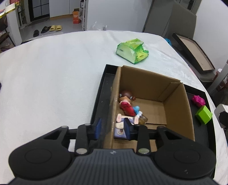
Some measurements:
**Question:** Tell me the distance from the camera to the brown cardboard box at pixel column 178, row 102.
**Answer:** roughly 0.203m

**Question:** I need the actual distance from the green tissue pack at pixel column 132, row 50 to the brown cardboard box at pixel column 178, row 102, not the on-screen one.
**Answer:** roughly 0.233m

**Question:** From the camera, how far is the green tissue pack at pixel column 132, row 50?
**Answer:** roughly 0.342m

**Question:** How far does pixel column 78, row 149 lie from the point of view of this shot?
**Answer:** roughly 0.061m

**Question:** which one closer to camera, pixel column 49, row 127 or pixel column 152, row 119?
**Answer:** pixel column 49, row 127

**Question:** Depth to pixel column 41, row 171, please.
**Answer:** roughly 0.034m

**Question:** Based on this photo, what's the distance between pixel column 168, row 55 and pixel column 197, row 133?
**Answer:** roughly 0.395m

